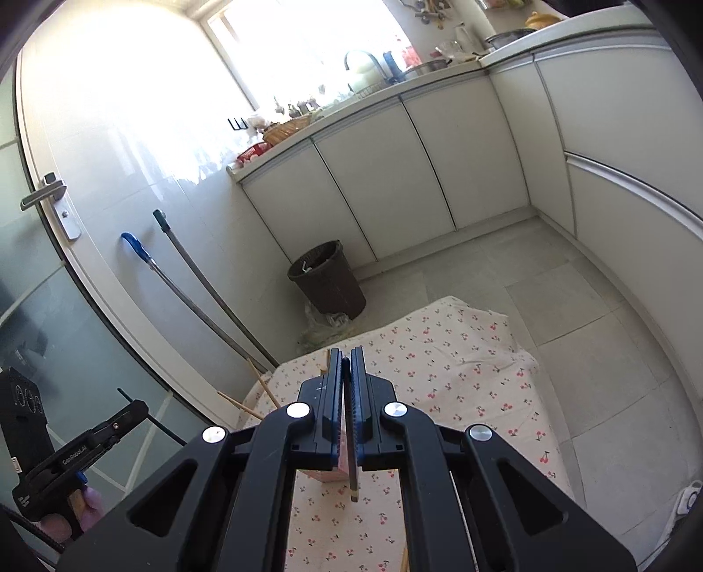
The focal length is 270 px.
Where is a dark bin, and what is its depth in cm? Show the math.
Position in the image: (330, 284)
Edges: (305, 295), (353, 274)
Apparent span = sqrt((353 - 305)**2 + (295 - 274)**2) = 52 px
Real span ~ 21.1 cm
Depth = focal length * real span / apparent span = 270 * 21.1 / 52 = 109.6 cm
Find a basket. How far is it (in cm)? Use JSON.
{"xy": [277, 133], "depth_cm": 107.4}
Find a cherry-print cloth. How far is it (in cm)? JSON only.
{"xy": [452, 360], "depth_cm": 44.0}
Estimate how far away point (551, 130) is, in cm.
55.3
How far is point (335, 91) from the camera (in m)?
1.305
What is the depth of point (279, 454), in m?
0.058
